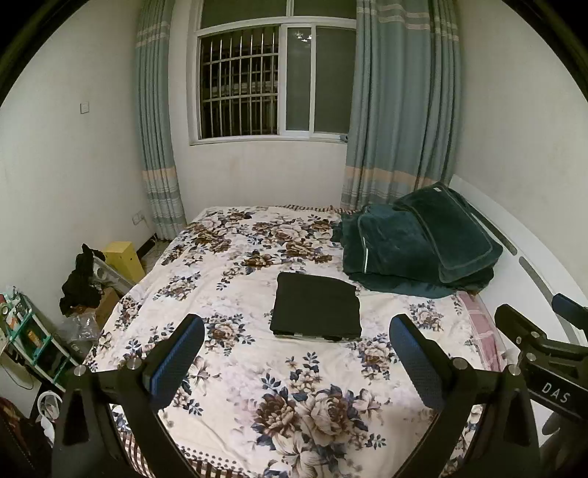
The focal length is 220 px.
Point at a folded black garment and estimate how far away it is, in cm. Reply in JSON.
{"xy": [316, 311], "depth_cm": 76.0}
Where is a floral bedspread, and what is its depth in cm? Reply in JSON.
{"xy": [239, 371], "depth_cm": 62.6}
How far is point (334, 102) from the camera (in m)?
1.472
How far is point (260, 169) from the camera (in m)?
1.741
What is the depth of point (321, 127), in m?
1.606
